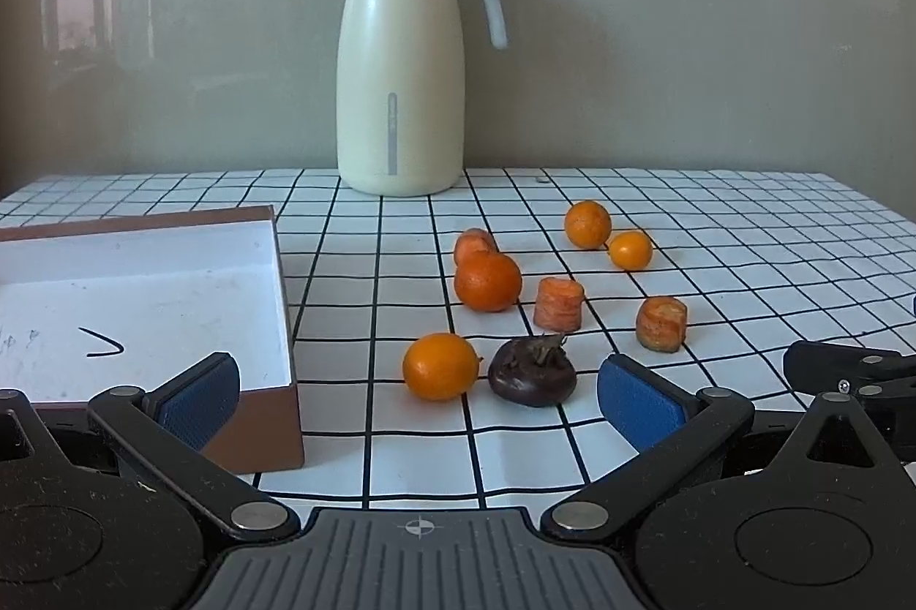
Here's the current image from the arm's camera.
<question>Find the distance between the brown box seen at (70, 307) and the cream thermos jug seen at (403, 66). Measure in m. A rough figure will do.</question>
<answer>0.36 m</answer>
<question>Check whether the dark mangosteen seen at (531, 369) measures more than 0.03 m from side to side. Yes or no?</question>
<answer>yes</answer>
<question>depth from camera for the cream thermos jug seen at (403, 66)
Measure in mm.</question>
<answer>506 mm</answer>
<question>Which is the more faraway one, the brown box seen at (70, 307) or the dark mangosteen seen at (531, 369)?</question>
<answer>the brown box</answer>
